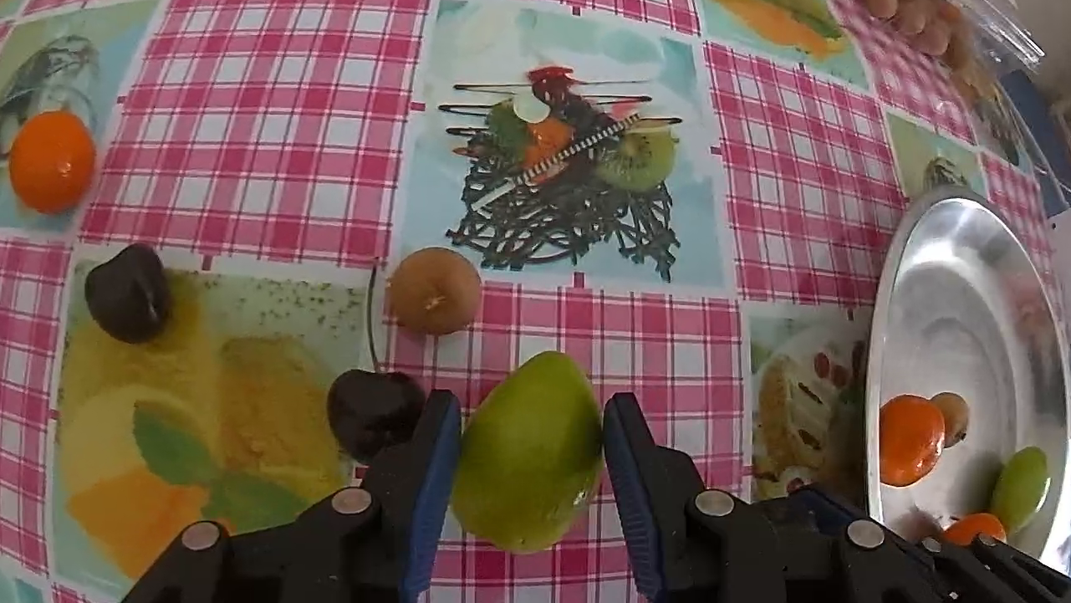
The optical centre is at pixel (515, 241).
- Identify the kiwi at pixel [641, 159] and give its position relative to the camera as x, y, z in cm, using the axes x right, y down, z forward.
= (4.4, -4.3, 19.2)
